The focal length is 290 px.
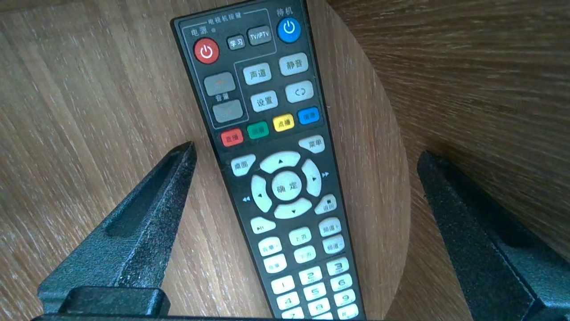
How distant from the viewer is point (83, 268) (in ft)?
0.22

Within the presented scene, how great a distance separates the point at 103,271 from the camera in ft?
0.22

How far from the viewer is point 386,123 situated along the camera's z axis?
0.15 m

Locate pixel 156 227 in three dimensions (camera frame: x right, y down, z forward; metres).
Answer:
(-0.039, 0.019, 0.087)

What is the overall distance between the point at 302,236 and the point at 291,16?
98 millimetres

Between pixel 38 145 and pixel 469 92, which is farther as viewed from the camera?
pixel 38 145

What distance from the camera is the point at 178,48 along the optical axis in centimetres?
10.8

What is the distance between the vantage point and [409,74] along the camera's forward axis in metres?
0.11

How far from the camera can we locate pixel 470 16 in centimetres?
7.0

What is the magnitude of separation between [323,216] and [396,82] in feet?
0.23

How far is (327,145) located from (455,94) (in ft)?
0.17

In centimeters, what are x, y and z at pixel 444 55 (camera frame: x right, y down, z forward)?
(4.8, -3.3, 8.7)

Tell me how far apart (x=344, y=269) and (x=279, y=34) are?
120mm

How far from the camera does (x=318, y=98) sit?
0.12 metres

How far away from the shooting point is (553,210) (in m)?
0.08

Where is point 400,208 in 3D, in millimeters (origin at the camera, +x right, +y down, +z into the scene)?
(68, 26, 171)

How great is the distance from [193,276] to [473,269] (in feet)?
0.44

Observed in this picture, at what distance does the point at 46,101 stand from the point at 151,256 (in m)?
0.08

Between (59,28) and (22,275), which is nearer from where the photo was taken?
(59,28)

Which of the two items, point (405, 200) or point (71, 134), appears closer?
point (71, 134)

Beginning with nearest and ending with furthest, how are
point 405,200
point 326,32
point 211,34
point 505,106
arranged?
1. point 505,106
2. point 211,34
3. point 326,32
4. point 405,200

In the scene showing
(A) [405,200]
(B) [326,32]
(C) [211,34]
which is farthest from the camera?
(A) [405,200]

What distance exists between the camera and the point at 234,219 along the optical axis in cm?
15.1
